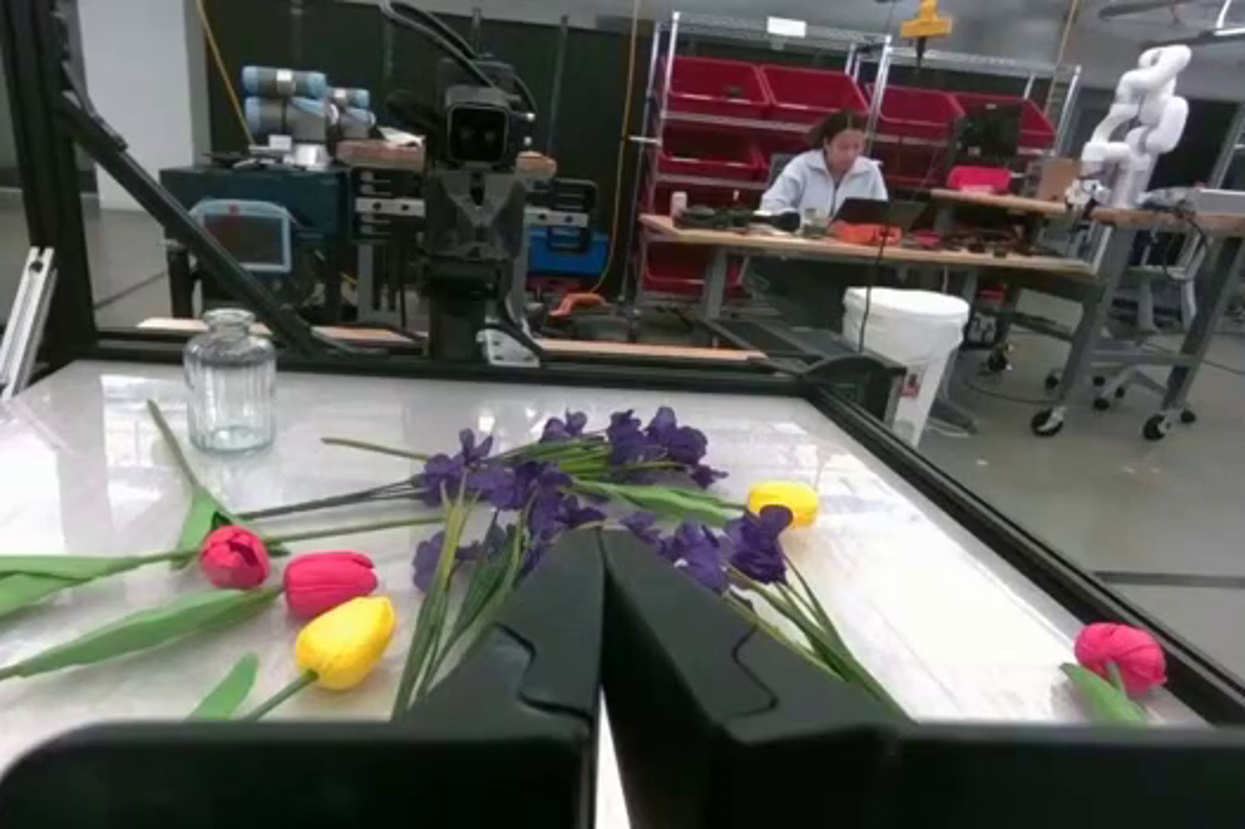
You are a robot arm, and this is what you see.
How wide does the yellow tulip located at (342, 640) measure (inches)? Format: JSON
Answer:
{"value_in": 1.2}
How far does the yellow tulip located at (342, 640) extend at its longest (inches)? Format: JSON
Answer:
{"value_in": 1.8}
